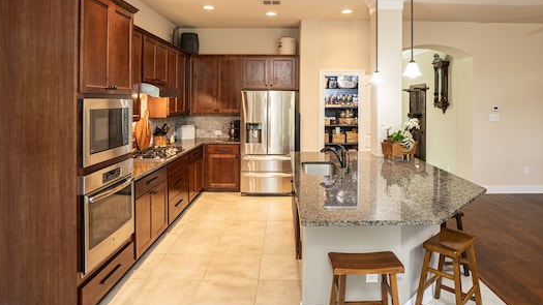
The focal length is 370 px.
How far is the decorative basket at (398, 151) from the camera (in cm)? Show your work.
Edges: (381, 149), (415, 151)
Physical size ~ 37.3 cm
Size in pixels = sqrt((415 - 381)**2 + (151 - 149)**2) = 34 px
Distance from the camera = focal length * physical size / size in pixels = 370 * 37.3 / 34 = 405.9 cm
